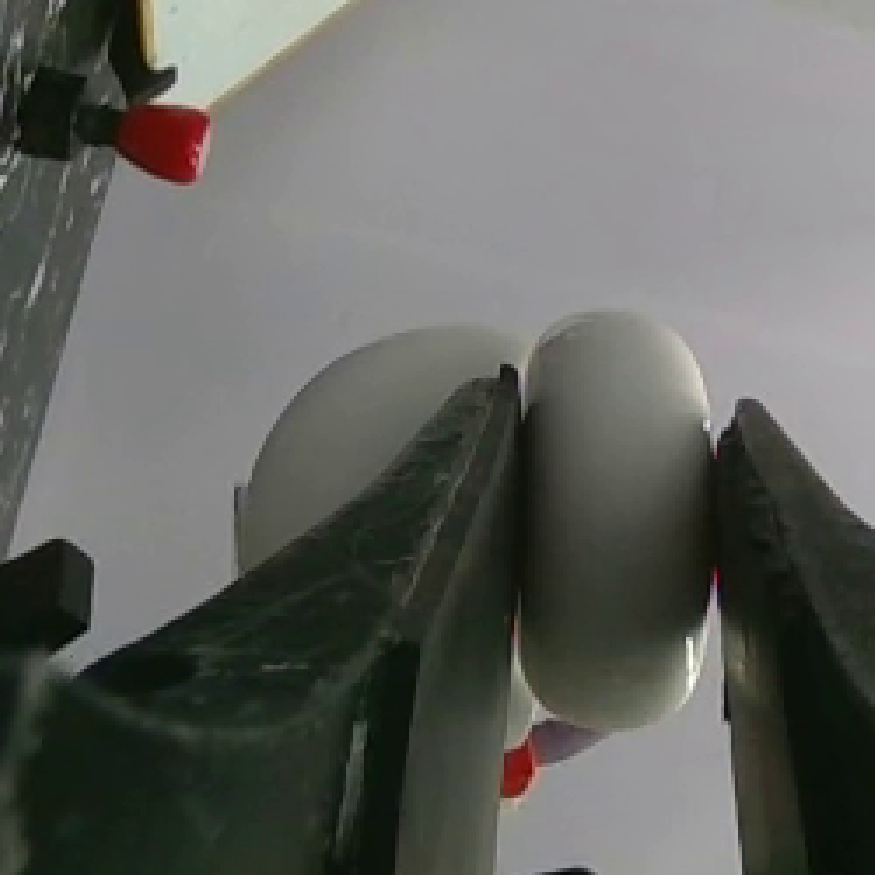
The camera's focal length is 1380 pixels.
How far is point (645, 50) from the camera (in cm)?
95.2
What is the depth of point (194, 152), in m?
0.609
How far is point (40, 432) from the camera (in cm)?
78.1
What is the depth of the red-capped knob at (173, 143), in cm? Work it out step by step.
Real size ≈ 3.8 cm
Endpoints: (121, 133), (203, 149)
Size in pixels = √((203 − 121)² + (149 − 133)²) = 84 px
Depth = focal length × real size ÷ size in pixels = 1380 × 3.8 ÷ 84 = 62.4 cm
